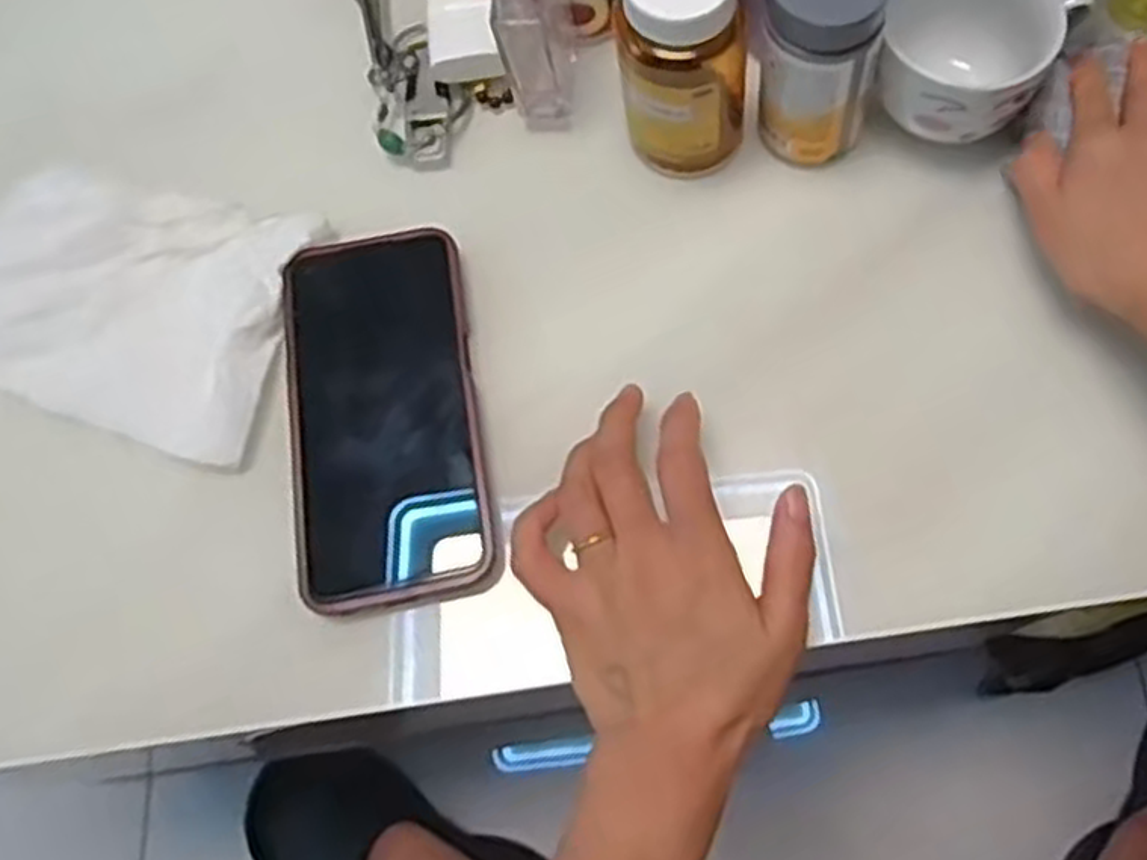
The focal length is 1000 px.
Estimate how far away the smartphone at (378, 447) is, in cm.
43.2
